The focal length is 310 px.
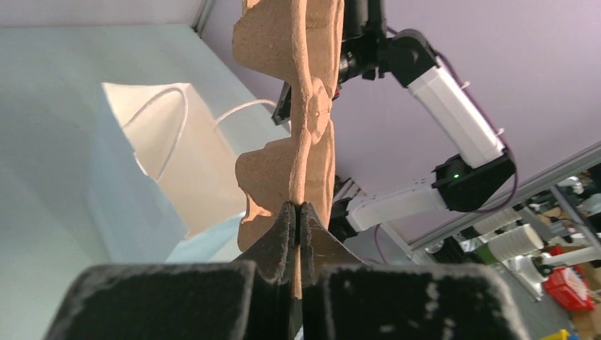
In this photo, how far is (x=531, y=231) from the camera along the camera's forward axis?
1034 millimetres

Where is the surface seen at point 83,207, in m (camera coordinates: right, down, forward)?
(-0.369, 0.062, 0.510)

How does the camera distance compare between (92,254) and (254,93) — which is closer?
(92,254)

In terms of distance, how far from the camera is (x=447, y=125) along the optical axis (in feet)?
1.544

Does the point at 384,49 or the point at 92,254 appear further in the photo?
the point at 92,254

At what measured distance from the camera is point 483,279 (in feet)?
0.106

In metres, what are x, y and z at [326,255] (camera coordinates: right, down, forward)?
(0.007, 0.023, 0.083)

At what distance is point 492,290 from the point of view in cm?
3.2

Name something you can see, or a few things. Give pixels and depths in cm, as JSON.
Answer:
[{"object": "brown moulded-pulp cup tray", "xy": [298, 106], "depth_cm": 14.6}]

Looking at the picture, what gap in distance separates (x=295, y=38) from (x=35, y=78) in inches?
27.75

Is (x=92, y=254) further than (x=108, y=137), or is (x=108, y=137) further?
(x=92, y=254)

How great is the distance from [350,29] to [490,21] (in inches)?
17.56

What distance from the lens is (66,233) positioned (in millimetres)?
475

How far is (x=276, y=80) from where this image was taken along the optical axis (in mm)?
982

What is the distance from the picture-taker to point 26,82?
573 mm

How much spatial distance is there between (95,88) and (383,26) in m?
0.604

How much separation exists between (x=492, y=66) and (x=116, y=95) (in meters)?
0.766

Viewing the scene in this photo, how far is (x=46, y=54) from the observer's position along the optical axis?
2.071 ft
